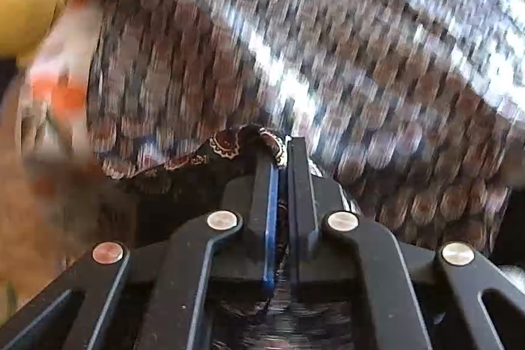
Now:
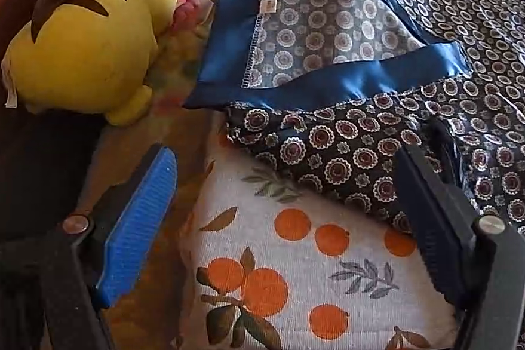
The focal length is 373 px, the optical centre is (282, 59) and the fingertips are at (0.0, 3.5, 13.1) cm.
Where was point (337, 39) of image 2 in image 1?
out of view
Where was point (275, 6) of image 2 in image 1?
out of view
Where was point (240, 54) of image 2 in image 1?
out of view
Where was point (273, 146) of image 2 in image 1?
out of view
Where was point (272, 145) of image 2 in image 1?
out of view
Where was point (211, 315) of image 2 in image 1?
[25, 121]
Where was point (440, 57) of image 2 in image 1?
out of view
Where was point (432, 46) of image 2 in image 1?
out of view
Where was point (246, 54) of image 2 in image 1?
out of view
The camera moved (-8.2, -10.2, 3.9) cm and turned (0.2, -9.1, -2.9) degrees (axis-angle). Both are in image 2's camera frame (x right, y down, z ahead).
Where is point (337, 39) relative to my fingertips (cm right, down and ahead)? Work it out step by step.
Same point in image 1: out of view, so can't triangulate
Depth by eye ~ 29.9 cm
Right of the camera = (x - centre x) * depth / focal length = (337 - 282) * 29.9 / 373 = 4.4 cm
Down from the camera = (y - centre y) * depth / focal length = (39 - 59) * 29.9 / 373 = -1.6 cm
Offset = (right, down, depth) - fingertips = (4.4, -1.6, 29.9) - (0.0, 3.5, 13.1) = (4.4, -5.1, 16.8) cm
Between the fingers? no
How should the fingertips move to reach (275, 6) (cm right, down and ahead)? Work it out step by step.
Same point in image 1: out of view, so can't triangulate
Depth by eye ~ 31.5 cm
Right of the camera = (x - centre x) * depth / focal length = (275 - 282) * 31.5 / 373 = -0.6 cm
Down from the camera = (y - centre y) * depth / focal length = (6 - 59) * 31.5 / 373 = -4.5 cm
Offset = (right, down, depth) - fingertips = (-0.6, -4.5, 31.5) - (0.0, 3.5, 13.1) = (-0.6, -8.0, 18.4) cm
Between the fingers? no
